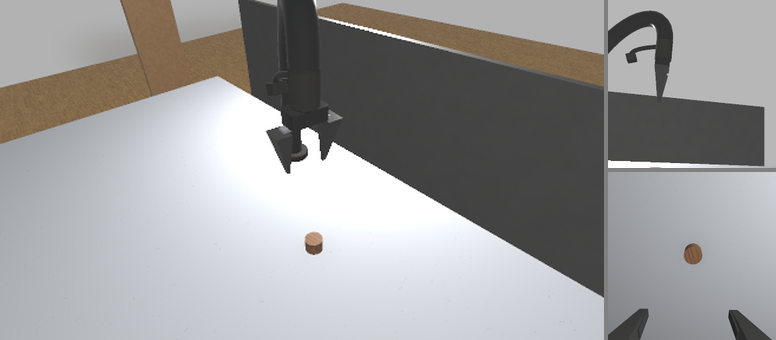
estimated 3D distance, the cylinder near (x=693, y=254) to the spot at (x=713, y=173) ... 17 cm
the spot at (x=617, y=196) depth (from camera) ... 32 cm
d_depth(the spot at (x=667, y=328), the cylinder near (x=693, y=254)) ... 11 cm
camera proximity the spot at (x=717, y=318) vs the spot at (x=713, y=173) ... the spot at (x=713, y=173)
